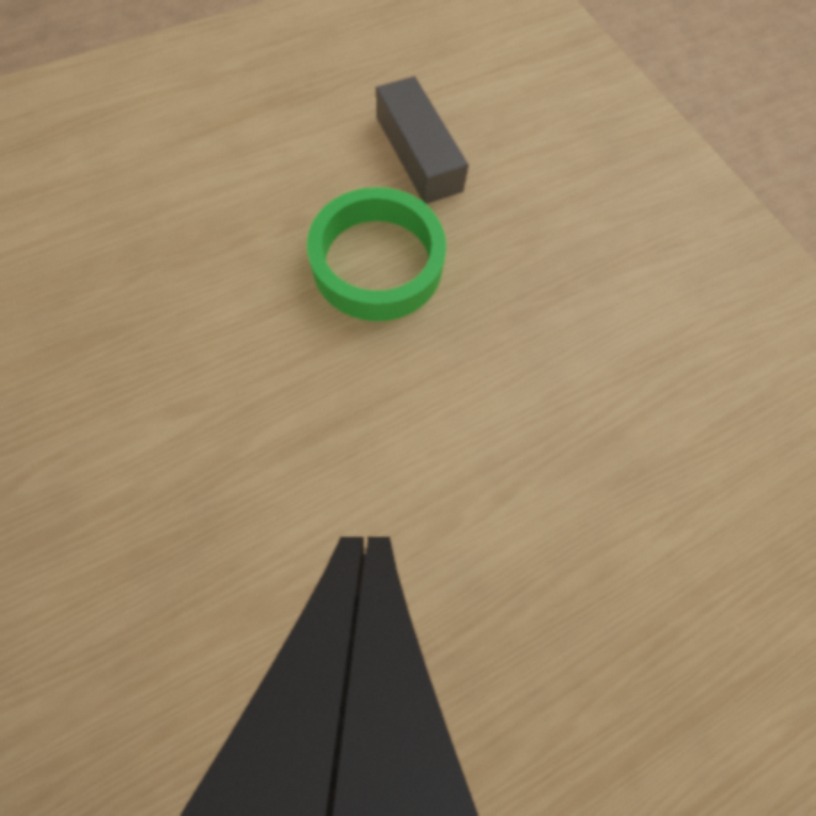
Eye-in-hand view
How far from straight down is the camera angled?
approx. 19°
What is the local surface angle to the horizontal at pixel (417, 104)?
approx. 0°
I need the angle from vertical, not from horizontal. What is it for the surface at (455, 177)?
approx. 1°
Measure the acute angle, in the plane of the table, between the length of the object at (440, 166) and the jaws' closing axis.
approx. 66°
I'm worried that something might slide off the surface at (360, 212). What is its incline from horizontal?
approx. 90°
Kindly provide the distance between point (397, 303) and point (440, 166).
approx. 11 cm
